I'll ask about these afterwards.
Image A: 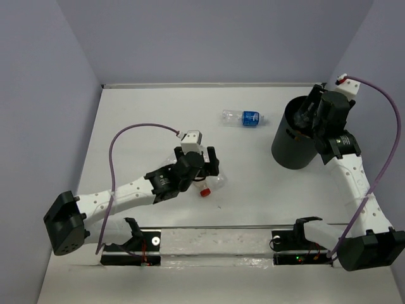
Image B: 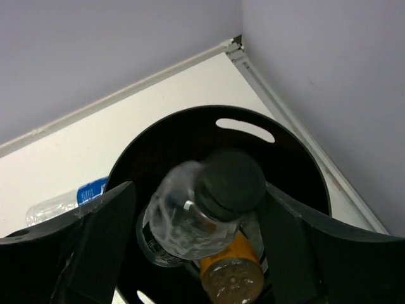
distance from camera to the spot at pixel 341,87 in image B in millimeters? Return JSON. {"estimate_mm": 391}
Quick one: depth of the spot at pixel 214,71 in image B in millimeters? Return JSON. {"estimate_mm": 589}
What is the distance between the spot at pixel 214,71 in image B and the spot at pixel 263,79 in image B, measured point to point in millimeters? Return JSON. {"estimate_mm": 116}
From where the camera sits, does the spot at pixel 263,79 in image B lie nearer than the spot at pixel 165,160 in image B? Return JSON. {"estimate": false}
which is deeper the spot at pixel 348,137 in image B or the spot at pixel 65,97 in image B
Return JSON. {"estimate": "spot at pixel 65,97 in image B"}
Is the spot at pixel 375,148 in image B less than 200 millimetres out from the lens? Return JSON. {"estimate": false}
